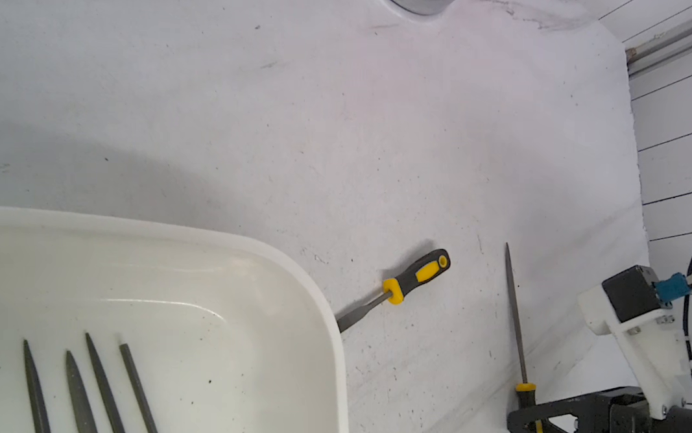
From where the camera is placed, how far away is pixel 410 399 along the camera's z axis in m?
0.301

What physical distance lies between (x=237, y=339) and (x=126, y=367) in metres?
0.058

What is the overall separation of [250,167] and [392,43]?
17.6 cm

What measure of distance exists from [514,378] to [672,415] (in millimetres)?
131

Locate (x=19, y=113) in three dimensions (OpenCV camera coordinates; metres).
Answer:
(-0.141, -0.041, 0.188)

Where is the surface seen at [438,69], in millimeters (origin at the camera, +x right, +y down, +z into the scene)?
(79, -115, 406)

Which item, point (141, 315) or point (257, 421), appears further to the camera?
point (257, 421)

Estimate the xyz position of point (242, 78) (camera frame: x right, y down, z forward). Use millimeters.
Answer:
(-62, -75, 270)

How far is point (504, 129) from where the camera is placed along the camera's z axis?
461 mm

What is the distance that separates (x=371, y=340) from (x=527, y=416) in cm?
15.3

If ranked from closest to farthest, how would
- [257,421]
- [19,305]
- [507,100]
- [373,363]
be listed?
[19,305] → [257,421] → [373,363] → [507,100]

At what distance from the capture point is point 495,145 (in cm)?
44.6

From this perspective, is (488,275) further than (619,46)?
No

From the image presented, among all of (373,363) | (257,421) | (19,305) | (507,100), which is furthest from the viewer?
(507,100)

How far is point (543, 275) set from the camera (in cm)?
45.8

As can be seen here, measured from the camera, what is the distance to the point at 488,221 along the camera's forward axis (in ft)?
1.352

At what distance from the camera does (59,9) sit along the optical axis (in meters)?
0.211

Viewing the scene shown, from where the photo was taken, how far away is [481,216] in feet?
1.331

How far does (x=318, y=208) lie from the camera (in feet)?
0.937

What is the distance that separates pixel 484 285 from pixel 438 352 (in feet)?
0.279

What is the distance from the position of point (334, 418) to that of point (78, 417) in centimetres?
11.1

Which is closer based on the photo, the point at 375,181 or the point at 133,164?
the point at 133,164

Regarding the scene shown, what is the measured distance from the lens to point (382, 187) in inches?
12.95
